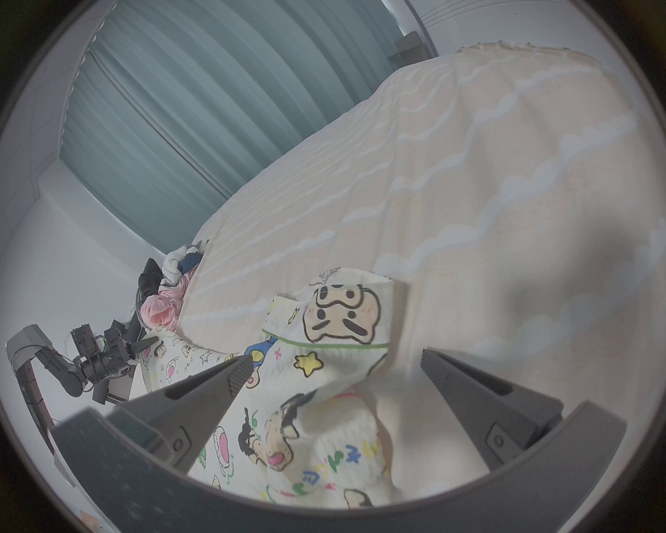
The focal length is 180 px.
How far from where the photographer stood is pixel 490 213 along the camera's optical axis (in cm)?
8.6

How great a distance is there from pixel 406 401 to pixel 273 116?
145.6cm

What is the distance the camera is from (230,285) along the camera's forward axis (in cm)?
30.1

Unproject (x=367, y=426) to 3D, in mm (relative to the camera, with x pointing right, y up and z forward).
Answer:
(20, -92, 81)

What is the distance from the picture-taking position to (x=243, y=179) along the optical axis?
1305mm

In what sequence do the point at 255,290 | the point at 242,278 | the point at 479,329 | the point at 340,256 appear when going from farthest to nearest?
the point at 242,278
the point at 255,290
the point at 340,256
the point at 479,329

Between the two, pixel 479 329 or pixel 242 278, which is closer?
pixel 479 329

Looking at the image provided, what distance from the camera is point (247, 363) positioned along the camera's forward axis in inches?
3.35

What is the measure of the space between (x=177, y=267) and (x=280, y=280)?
602 millimetres

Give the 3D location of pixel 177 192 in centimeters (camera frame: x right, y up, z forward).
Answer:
(-148.8, 71.1, 130.0)

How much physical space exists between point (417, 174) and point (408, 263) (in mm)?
96

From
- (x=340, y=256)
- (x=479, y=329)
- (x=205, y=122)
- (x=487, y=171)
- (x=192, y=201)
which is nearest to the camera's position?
(x=479, y=329)

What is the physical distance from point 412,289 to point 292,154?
87.7 centimetres

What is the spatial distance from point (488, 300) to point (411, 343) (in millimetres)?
48

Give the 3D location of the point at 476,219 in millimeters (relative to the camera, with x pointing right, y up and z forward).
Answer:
(92, 30, 94)

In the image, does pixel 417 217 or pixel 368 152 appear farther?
pixel 368 152

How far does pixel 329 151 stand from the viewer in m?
0.422

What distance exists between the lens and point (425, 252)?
0.375 feet

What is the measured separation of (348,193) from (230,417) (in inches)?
12.00

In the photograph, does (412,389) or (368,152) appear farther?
(368,152)

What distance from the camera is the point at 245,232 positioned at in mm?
426

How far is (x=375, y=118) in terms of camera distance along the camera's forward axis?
323mm

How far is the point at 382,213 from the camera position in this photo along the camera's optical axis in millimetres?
162
